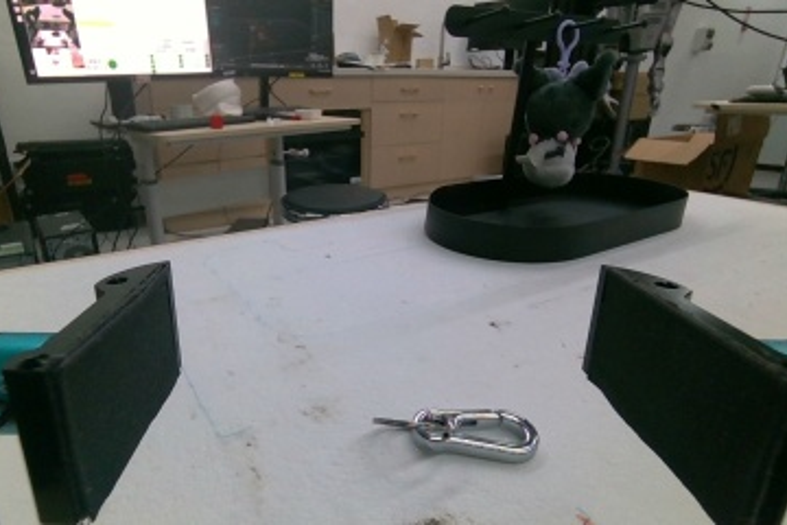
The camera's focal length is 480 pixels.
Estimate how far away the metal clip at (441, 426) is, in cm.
18.5
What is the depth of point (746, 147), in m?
2.101
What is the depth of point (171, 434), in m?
0.195
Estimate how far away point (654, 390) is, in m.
0.078
